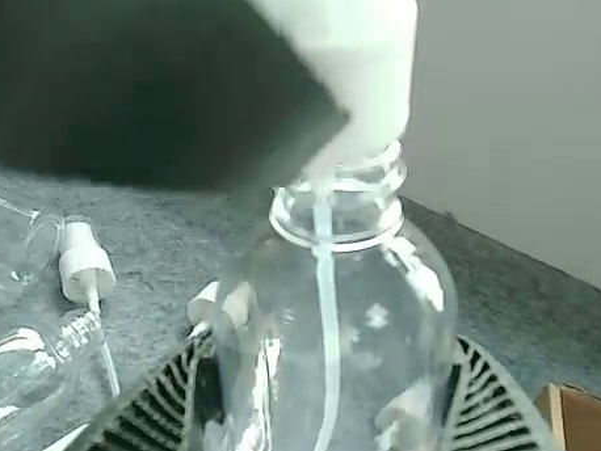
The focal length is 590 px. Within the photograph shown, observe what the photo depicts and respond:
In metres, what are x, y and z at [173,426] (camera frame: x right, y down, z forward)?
(-0.019, 0.031, 0.091)

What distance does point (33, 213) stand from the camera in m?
0.318

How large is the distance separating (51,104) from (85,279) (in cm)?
20.7

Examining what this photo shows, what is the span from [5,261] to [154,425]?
22.7 cm

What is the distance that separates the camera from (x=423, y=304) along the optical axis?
0.089m

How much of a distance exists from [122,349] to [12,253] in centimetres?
7.8

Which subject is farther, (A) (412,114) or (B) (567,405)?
(A) (412,114)

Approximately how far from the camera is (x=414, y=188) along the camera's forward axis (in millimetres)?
463

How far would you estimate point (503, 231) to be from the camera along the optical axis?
1.484ft

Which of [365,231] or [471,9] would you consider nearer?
[365,231]

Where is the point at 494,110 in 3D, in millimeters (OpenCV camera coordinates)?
(137, -81, 417)

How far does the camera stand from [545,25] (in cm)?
38.3

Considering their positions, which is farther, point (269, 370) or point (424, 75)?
point (424, 75)

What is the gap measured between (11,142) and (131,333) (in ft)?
0.677

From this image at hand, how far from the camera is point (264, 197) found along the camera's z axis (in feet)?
1.307

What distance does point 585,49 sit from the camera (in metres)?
0.381

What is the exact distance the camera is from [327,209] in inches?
3.18

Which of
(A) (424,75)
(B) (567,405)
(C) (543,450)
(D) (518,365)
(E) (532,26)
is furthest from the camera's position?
(A) (424,75)

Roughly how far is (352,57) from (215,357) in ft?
0.204

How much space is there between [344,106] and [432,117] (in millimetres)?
383

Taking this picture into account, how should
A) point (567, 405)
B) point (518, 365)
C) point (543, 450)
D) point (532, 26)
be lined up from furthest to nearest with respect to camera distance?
1. point (532, 26)
2. point (518, 365)
3. point (567, 405)
4. point (543, 450)

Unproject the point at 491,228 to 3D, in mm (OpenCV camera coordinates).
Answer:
(148, 3, 455)

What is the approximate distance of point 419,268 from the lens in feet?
0.295
